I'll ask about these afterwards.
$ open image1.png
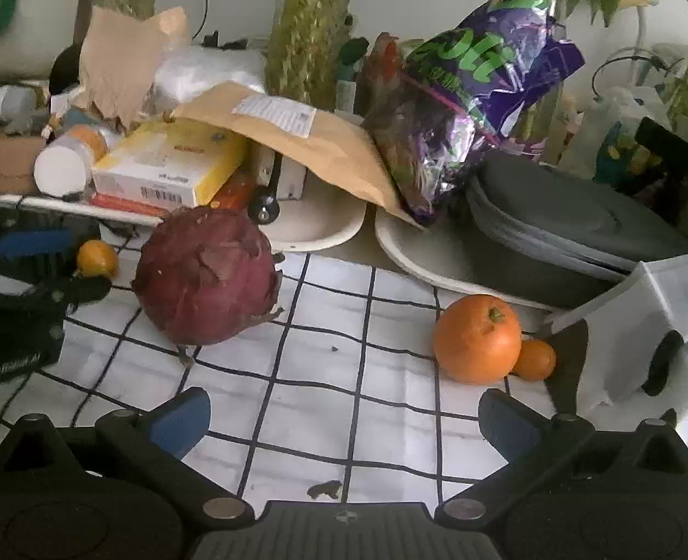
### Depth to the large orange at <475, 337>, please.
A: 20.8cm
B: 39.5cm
A

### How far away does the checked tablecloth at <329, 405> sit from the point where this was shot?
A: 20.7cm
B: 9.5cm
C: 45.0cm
A

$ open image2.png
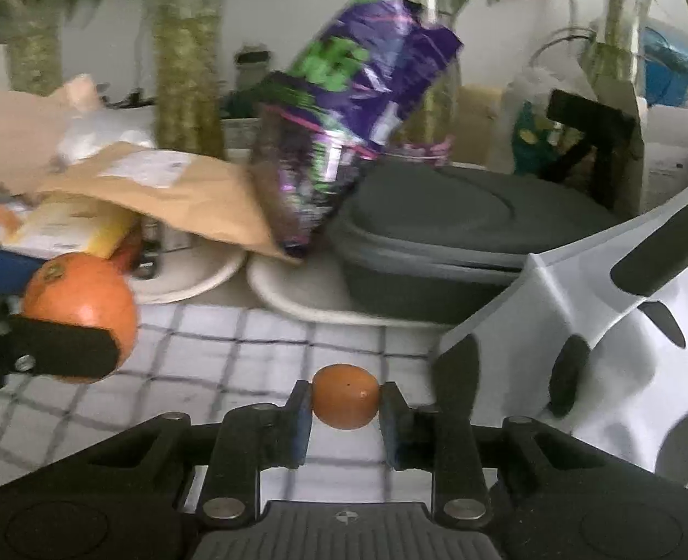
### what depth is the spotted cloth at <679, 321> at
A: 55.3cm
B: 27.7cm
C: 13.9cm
C

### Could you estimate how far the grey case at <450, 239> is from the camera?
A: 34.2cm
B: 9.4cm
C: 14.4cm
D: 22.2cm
D

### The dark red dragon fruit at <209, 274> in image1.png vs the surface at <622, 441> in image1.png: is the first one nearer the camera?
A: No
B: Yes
A

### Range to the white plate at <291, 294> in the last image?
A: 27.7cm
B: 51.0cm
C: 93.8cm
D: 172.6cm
A

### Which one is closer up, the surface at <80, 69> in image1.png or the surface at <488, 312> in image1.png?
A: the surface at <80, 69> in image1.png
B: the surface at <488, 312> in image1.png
B

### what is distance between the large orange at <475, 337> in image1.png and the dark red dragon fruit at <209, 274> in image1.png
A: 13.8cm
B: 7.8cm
A

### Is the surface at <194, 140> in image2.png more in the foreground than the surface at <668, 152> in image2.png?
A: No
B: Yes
A

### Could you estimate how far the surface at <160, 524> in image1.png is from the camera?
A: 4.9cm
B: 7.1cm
A

